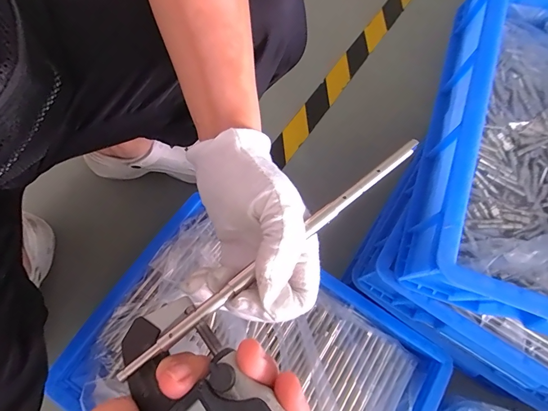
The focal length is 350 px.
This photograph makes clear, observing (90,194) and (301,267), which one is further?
(90,194)

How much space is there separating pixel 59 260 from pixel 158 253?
28.8cm

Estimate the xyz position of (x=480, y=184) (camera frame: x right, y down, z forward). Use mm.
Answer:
(219, -22, 370)

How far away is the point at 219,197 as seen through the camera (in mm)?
208

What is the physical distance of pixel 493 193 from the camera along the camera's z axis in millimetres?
368

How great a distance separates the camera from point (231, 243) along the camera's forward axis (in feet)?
0.79

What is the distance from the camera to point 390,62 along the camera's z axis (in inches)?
29.29

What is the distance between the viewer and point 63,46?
0.33 metres

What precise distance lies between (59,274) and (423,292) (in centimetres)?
60.0

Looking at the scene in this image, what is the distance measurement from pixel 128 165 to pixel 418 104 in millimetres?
537

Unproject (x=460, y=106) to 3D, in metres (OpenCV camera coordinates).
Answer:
(0.207, -0.110, 0.388)

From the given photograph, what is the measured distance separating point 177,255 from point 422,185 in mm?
311

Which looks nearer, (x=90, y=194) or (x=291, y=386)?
(x=291, y=386)

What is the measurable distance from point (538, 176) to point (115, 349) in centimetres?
52.5

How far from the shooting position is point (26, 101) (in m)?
0.27

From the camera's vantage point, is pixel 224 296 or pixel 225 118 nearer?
pixel 224 296

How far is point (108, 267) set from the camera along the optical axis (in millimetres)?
650

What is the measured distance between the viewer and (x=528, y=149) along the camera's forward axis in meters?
0.39

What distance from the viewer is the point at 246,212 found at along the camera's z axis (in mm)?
193

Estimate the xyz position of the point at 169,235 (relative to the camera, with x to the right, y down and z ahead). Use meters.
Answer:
(-0.140, 0.040, 0.467)

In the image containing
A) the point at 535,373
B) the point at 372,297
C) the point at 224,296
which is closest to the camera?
the point at 224,296

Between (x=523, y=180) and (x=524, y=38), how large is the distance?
7.45 inches

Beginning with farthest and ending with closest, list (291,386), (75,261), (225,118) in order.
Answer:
(75,261) > (225,118) > (291,386)
